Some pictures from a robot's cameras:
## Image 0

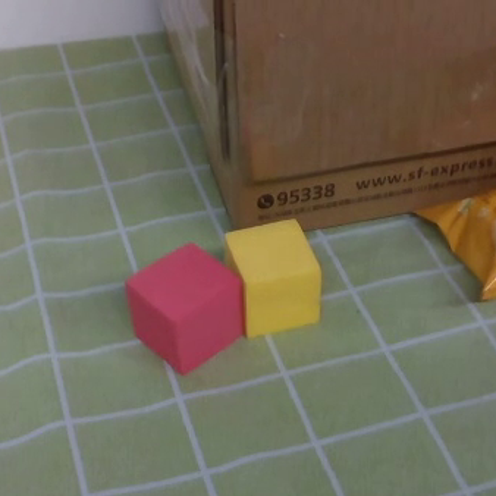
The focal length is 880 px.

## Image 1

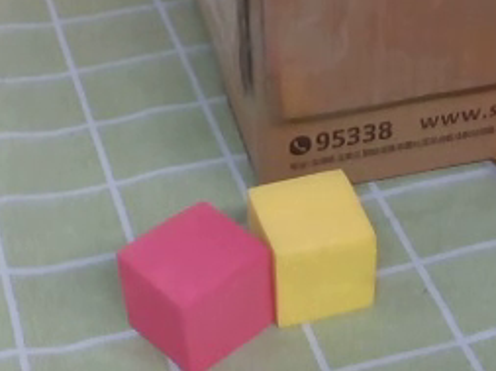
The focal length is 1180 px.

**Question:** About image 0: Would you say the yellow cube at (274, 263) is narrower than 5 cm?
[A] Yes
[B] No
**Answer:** [A]

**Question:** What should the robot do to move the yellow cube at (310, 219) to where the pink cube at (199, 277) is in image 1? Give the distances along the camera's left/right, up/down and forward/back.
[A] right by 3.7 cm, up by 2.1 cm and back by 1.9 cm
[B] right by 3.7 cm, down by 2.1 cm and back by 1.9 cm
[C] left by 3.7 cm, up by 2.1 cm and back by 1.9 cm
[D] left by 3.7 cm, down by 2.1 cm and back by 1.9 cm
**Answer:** [D]

